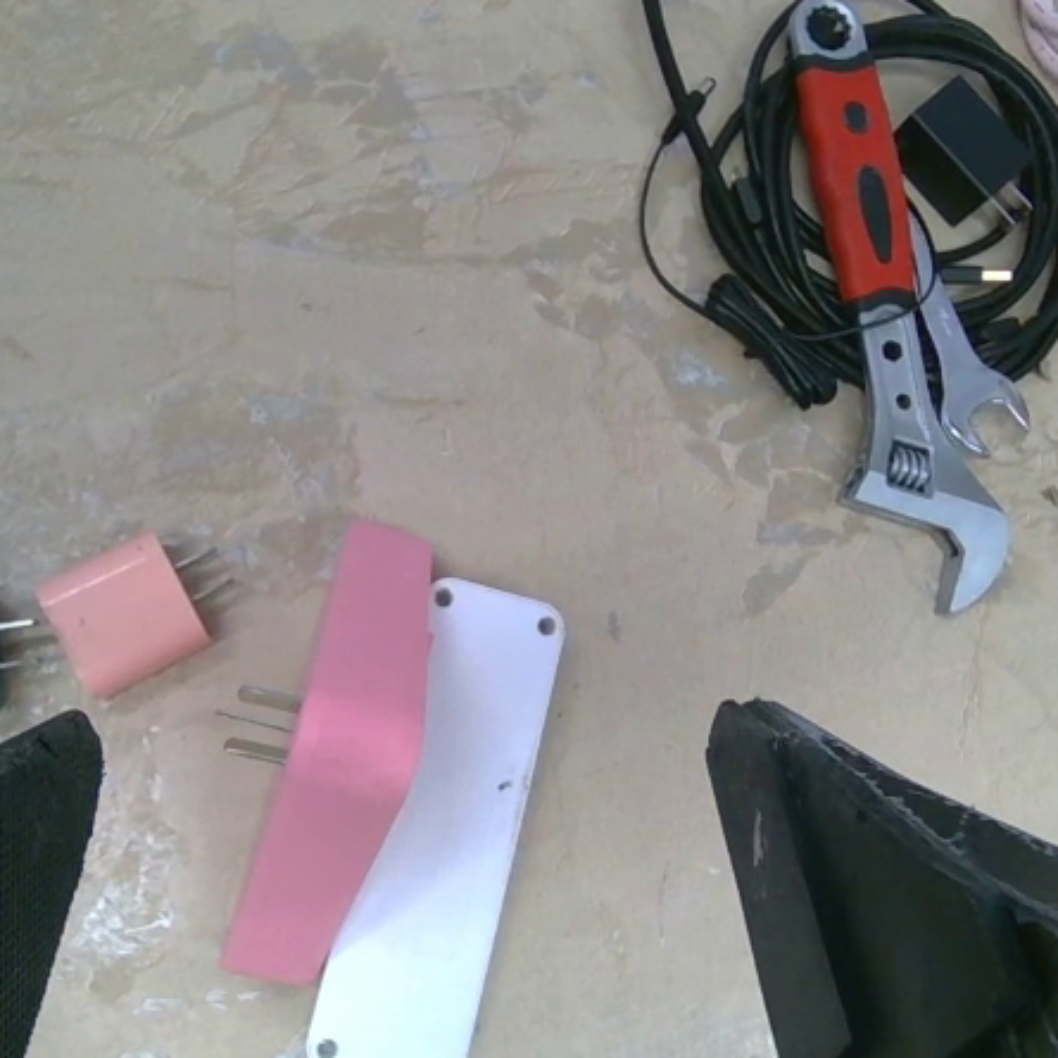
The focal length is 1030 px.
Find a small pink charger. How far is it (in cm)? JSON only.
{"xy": [127, 614], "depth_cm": 32.5}
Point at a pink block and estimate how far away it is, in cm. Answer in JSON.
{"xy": [334, 757], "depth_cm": 24.0}
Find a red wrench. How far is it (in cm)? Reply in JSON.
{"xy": [880, 260], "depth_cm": 40.2}
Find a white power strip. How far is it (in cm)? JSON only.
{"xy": [452, 852], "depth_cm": 32.5}
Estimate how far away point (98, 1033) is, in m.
0.33
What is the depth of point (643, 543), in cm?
38.8
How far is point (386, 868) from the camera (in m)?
0.32
